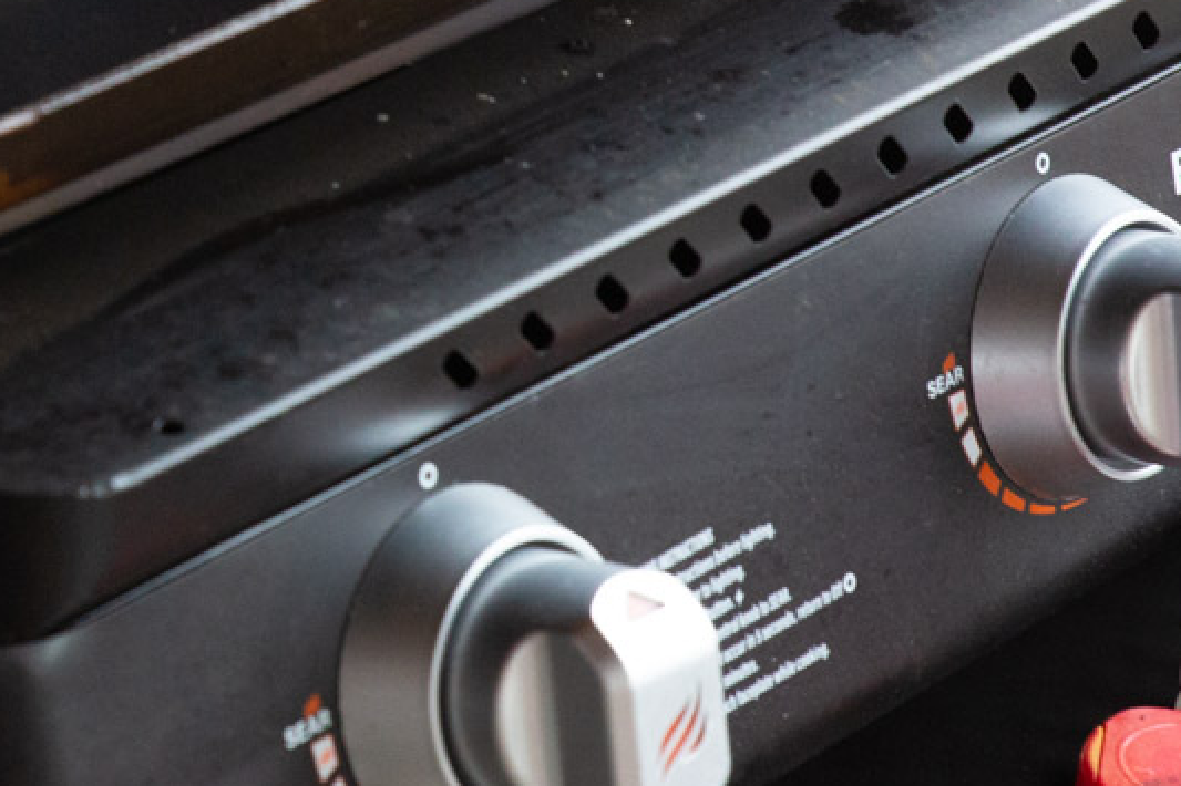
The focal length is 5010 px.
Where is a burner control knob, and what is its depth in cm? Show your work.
Position in the image: (526, 683)
Edge pixels: (348, 618), (732, 758)
Apparent size = √((732 − 348)² + (758 − 618)²) = 409 px
Real size ≈ 7.7 cm
Distance from the camera = focal length × real size ÷ apparent size = 5010 × 7.7 ÷ 409 = 94.3 cm
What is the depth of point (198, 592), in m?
0.938
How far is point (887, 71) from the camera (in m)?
1.032
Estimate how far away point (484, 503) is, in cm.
96.3
